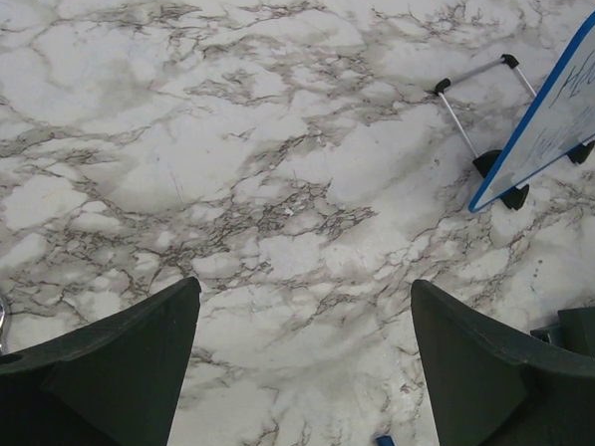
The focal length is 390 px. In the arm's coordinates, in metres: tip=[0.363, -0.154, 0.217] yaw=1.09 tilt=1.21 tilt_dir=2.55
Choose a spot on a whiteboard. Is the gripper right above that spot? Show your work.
Whiteboard: pixel (590, 87)
Going straight down, the gripper lands at: (244, 332)
Gap right in the image ≈ 0.269 m
Gap up in the image ≈ 0.204 m
Image right, in the arm's axes = (cos(yaw), sin(yaw)) = (cos(1.09), sin(1.09)) = (0.462, 0.887)
Image up, in the arm's axes = (-sin(yaw), cos(yaw)) = (-0.887, 0.462)
Move = gap right · image right + gap up · image up = 0.269 · (0.462, 0.887) + 0.204 · (-0.887, 0.462) = (-0.057, 0.333) m
Goal = tip + move = (0.363, -0.154) + (-0.057, 0.333) = (0.306, 0.179) m
Distance to move = √((-0.057)² + 0.333²) = 0.338 m
Lined up (within 0.02 m)? 0.338 ≥ 0.02, so no
